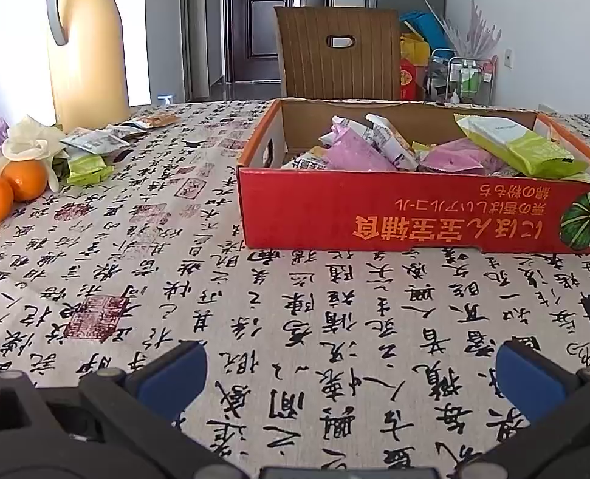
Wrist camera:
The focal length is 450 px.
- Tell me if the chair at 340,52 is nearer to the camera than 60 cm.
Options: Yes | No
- No
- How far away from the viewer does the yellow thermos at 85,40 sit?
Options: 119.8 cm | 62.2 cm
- 62.2 cm
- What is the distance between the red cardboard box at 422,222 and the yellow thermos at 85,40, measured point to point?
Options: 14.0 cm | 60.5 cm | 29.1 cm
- 60.5 cm
